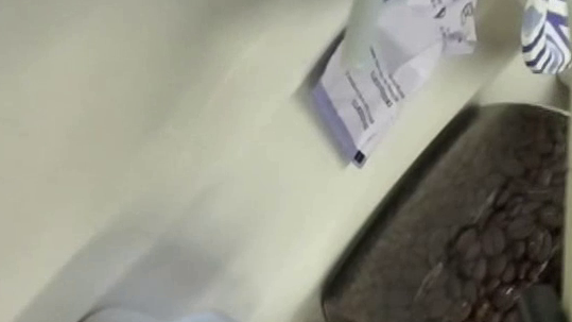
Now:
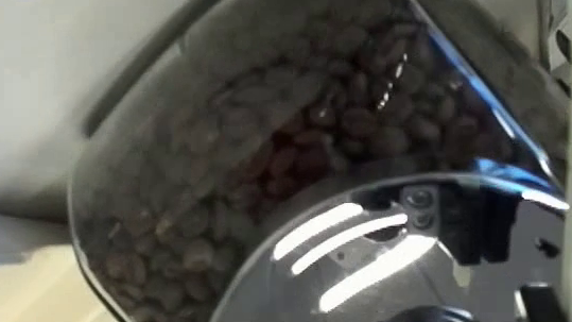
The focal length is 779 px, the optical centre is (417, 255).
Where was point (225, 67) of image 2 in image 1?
[485, 199]
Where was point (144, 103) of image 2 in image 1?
[413, 241]
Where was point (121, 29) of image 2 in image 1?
[371, 197]
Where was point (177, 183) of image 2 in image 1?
[484, 278]
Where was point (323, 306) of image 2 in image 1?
out of view
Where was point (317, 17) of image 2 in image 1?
[545, 155]
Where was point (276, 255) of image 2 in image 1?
out of view
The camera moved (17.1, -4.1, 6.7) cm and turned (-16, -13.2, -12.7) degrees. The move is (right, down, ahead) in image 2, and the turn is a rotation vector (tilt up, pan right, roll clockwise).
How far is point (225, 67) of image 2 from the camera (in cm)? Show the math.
In image 1: (485, 199)
Lens distortion: small
Without the rotation = (485, 199) rotated by (16, 13.2, 12.7) degrees = (721, 2)
Disparity in x = 721 - 225 = 496 px
Pixels from centre = 721 - 417 = 304 px
Depth = (focal length · move right - pixels from centre · move ahead) / disparity = (779 · 17.1 - 304 · 6.7) / 496 = (13320.9 - 2036.8) / 496 = 11284.1 / 496 = 22.8 cm
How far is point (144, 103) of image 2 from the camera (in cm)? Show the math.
In image 1: (413, 241)
Lens distortion: small
Without the rotation = (413, 241) rotated by (16, 13.2, 12.7) degrees = (628, 34)
Disparity in x = 628 - 144 = 484 px
Pixels from centre = 628 - 417 = 211 px
Depth = (focal length · move right - pixels from centre · move ahead) / disparity = (779 · 17.1 - 211 · 6.7) / 484 = (13320.9 - 1413.7) / 484 = 11907.2 / 484 = 24.6 cm
